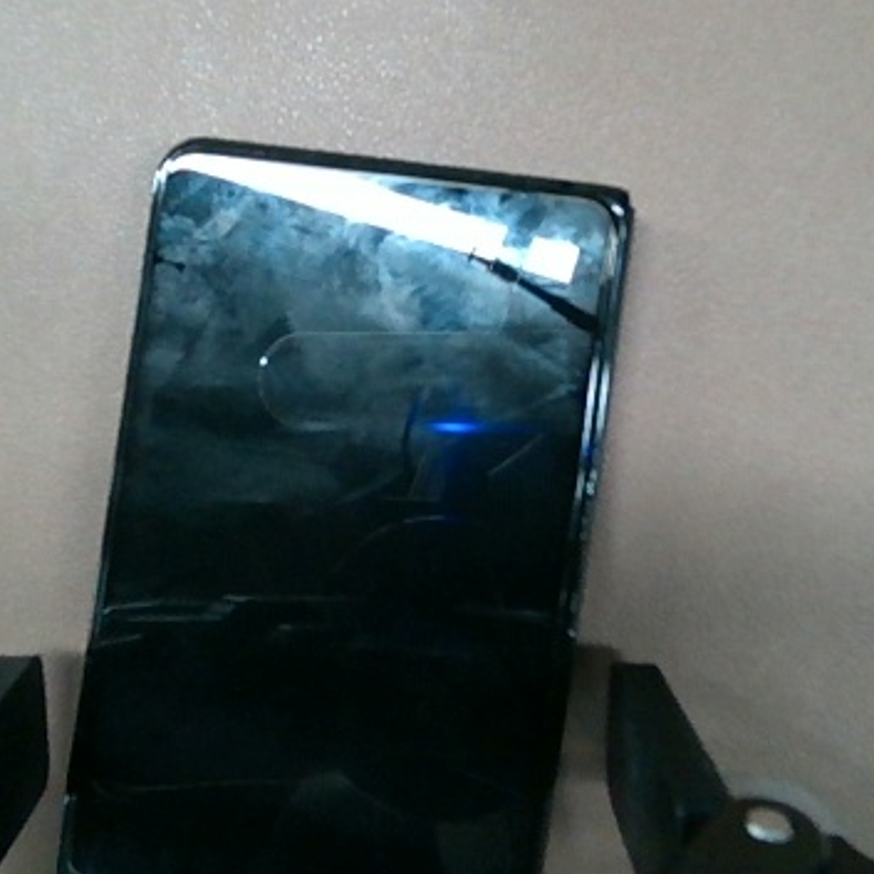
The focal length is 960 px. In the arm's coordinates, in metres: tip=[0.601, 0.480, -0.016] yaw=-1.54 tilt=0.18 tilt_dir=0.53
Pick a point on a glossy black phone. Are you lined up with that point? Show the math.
Glossy black phone: pixel (325, 687)
Spot straight below the gripper: (336, 687)
Error right in the picture ≈ 0.001 m
Error up in the picture ≈ 0.006 m
Picture right, in the arm's axes = (cos(yaw), sin(yaw)) = (cos(-1.54), sin(-1.54)) = (0.031, -1.000)
Picture up, in the arm's axes = (-sin(yaw), cos(yaw)) = (1.000, 0.031)
Move = error right × picture right + error up × picture up = 0.001 × (0.031, -1.000) + 0.006 × (1.000, 0.031) = (0.006, -0.001) m
Target = tip + move = (0.601, 0.480) + (0.006, -0.001) = (0.607, 0.479) m
Length of the move = √(0.006² + (-0.001)²) = 0.006 m
Lined up (within 0.02 m)? 0.006 < 0.02, so yes
